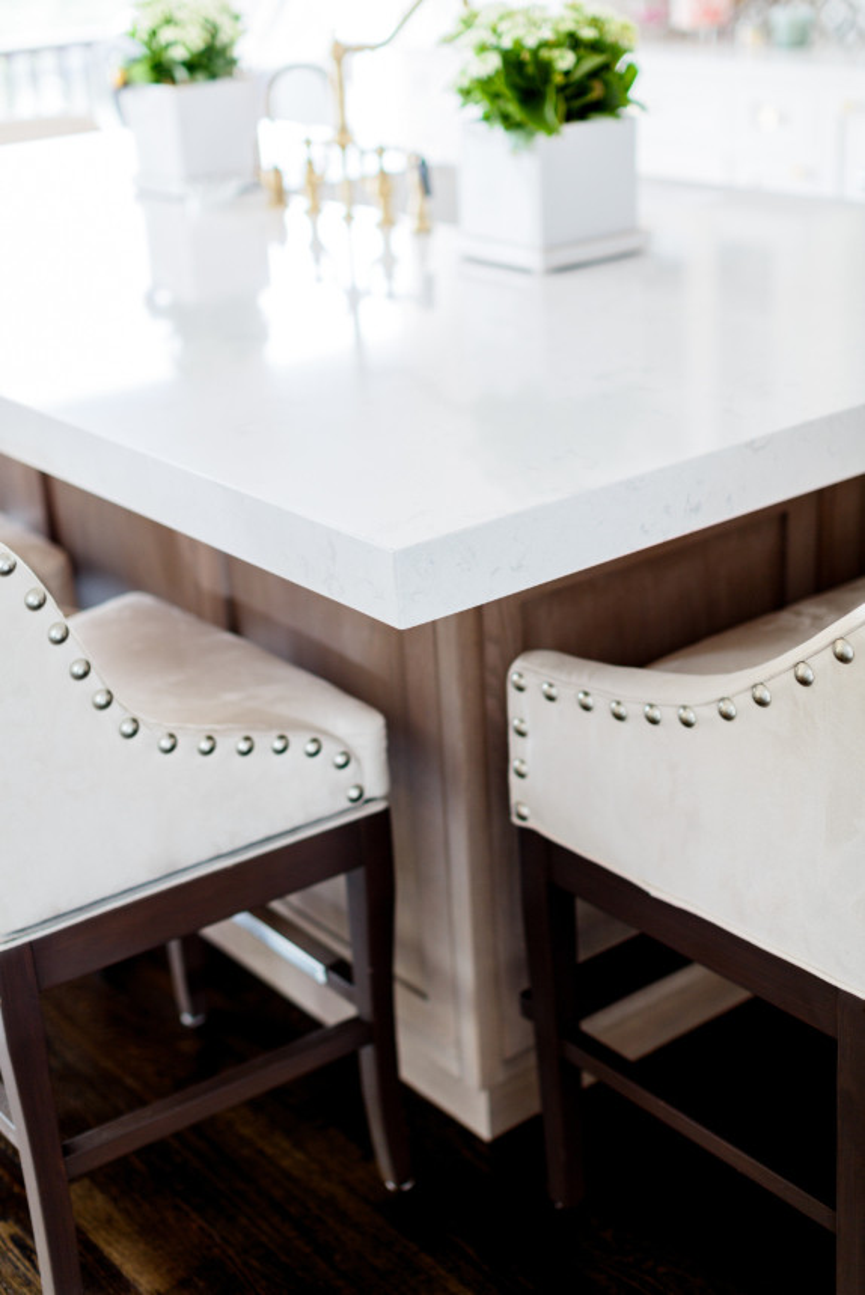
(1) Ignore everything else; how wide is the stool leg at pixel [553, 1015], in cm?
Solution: The span of the stool leg at pixel [553, 1015] from edge to edge is 4 centimeters.
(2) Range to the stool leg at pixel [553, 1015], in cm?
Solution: Seen from the camera, the stool leg at pixel [553, 1015] lies at a depth of 255 centimeters.
